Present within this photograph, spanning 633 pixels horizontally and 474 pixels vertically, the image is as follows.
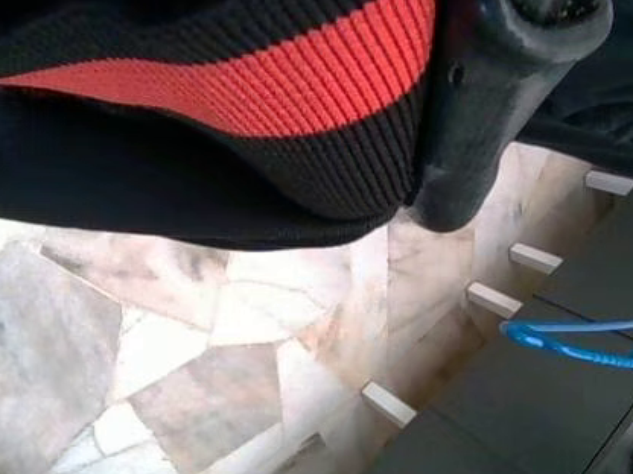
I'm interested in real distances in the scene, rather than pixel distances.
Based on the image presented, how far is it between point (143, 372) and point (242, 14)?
3.312 feet

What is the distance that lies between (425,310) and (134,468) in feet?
2.38

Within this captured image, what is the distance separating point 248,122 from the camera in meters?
0.07

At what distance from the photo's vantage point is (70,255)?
88.8 cm

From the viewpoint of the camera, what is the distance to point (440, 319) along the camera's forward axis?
149.4cm

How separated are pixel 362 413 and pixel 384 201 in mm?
1388

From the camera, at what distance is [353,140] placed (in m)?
0.07

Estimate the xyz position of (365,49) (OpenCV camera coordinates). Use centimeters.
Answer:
(0.5, -2.0, 6.6)

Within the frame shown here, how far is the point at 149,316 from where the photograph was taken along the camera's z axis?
38.81 inches

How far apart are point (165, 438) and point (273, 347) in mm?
247

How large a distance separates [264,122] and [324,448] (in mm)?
1371

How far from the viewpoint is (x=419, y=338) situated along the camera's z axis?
4.784 feet

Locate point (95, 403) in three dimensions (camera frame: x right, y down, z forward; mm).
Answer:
(-346, 261, 972)

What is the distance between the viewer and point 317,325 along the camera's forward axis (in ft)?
4.02

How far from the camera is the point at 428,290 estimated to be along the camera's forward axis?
1427 mm

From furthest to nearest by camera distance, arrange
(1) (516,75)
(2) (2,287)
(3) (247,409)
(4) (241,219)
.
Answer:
(3) (247,409), (2) (2,287), (4) (241,219), (1) (516,75)

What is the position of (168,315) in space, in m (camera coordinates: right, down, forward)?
(-0.240, 0.128, 1.004)

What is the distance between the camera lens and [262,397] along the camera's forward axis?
1.19 meters

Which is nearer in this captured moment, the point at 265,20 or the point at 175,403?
the point at 265,20

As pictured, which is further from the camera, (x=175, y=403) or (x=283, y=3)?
(x=175, y=403)

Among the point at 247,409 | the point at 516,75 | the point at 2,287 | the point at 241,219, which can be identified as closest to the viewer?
the point at 516,75

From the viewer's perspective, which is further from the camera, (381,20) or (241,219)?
(241,219)

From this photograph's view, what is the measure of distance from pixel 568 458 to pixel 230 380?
611 mm
